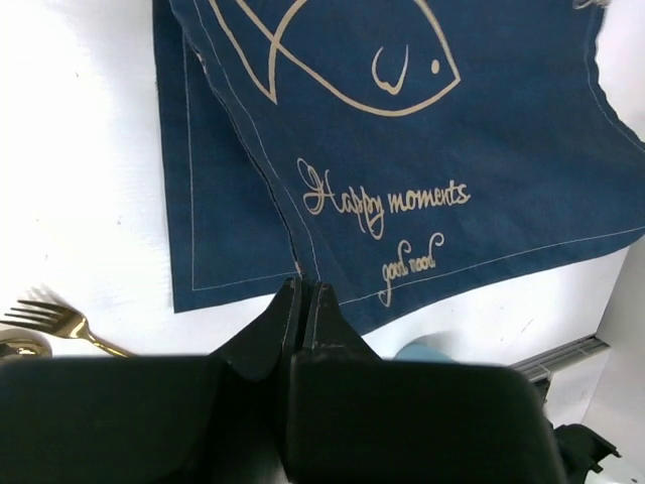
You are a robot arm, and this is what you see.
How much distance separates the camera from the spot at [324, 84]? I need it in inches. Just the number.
11.7
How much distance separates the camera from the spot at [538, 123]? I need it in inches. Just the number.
15.6
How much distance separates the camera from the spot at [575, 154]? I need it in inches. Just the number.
15.8
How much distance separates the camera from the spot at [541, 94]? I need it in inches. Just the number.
15.8
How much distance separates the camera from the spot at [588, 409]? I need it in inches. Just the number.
32.5
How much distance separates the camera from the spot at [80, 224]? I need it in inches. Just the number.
10.5
